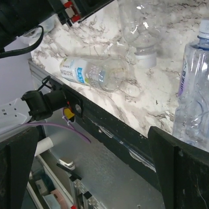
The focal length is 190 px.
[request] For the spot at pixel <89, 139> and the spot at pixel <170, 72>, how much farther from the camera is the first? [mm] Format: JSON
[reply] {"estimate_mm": 322}
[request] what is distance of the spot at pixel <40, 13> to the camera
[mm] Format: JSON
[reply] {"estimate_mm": 200}
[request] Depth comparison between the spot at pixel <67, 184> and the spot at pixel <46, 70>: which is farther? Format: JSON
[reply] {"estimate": "spot at pixel <67, 184>"}
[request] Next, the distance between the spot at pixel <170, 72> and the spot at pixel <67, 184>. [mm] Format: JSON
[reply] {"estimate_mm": 2110}
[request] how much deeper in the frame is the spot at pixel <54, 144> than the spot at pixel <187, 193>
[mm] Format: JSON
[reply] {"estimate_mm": 907}
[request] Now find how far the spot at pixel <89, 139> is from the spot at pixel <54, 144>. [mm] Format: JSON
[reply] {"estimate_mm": 444}
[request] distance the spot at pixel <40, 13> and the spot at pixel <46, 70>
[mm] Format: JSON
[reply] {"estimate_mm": 510}
